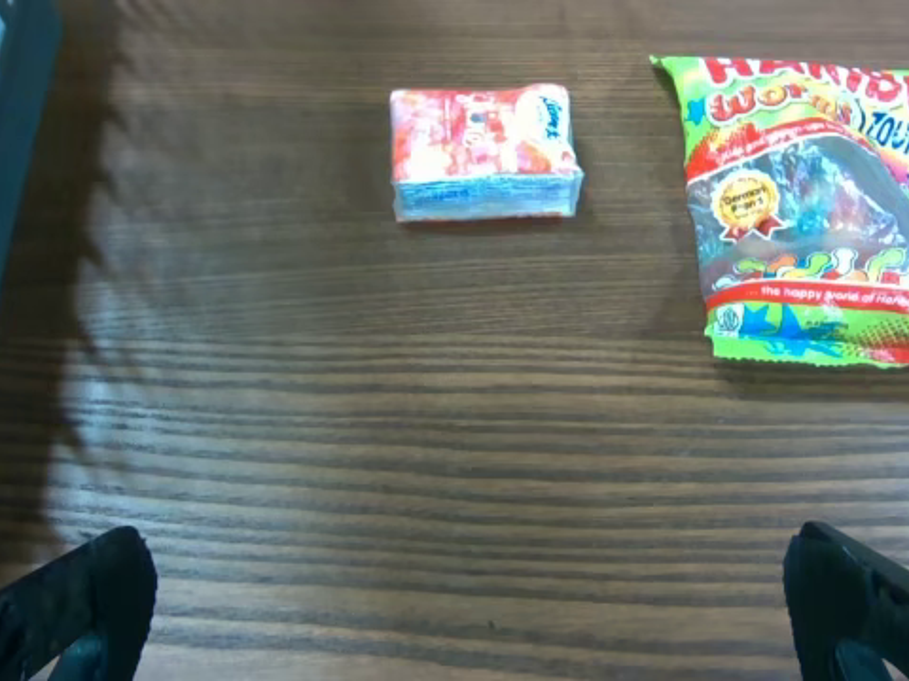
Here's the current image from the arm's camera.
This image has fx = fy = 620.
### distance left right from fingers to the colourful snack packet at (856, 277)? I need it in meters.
Right by 0.134 m

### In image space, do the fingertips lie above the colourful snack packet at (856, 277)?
No

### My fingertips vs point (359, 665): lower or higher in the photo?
Higher

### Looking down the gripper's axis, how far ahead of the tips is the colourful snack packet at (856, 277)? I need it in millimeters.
131 mm

